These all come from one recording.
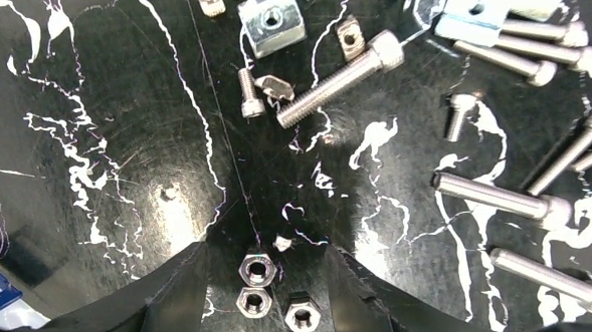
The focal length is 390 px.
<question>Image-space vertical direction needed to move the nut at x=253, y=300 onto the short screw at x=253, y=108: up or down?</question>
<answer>up</answer>
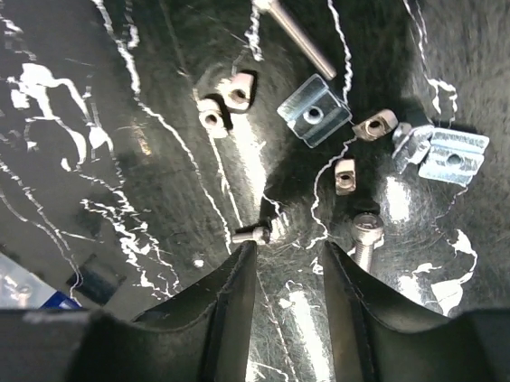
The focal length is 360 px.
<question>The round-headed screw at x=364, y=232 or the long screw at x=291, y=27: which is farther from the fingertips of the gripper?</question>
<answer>long screw</answer>
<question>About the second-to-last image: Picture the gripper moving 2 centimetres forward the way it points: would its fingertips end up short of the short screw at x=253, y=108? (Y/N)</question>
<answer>Y</answer>
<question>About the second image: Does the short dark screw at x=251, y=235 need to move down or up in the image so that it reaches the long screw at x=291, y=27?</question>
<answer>up</answer>
